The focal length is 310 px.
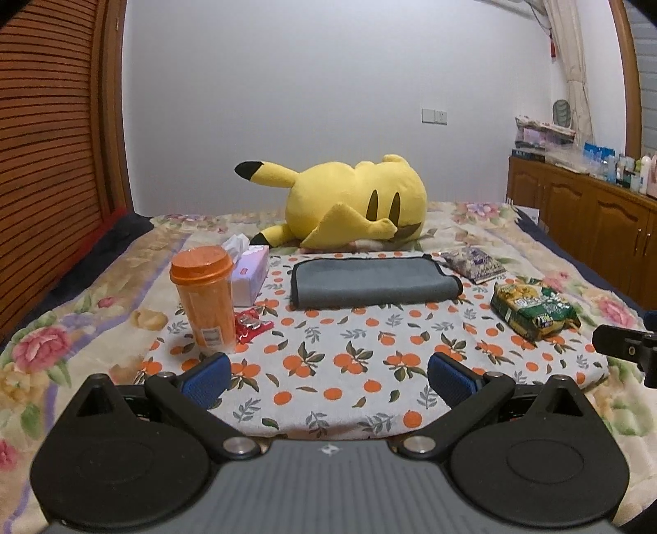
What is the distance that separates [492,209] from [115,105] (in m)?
2.221

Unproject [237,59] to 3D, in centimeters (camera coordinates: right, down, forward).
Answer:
(-56.9, -136.8, 141.5)

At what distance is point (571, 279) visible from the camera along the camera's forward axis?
645mm

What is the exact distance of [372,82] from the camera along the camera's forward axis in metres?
1.553

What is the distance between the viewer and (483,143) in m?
1.748

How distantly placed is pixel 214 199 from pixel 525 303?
1852 millimetres

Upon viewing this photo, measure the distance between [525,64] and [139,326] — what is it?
261.7 cm

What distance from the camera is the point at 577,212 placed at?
1.210 meters

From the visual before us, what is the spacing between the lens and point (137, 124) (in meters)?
1.510

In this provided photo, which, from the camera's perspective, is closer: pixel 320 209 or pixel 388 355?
pixel 388 355

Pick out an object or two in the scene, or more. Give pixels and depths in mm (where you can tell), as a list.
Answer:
- purple packet [474, 263]: 620 mm
- green snack bag [534, 309]: 422 mm
- orange-print cloth [340, 369]: 382 mm
- yellow plush [352, 205]
- red wrapper [251, 324]: 453 mm
- grey towel [371, 280]: 567 mm

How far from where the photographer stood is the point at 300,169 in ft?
5.858

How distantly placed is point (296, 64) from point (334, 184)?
1.289 m

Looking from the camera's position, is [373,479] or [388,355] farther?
[388,355]

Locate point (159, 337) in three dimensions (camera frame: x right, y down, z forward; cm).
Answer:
(-27.1, 8.2, 42.4)

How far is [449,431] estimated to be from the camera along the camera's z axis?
6.5cm

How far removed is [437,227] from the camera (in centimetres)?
98.6

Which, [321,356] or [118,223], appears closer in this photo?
[321,356]
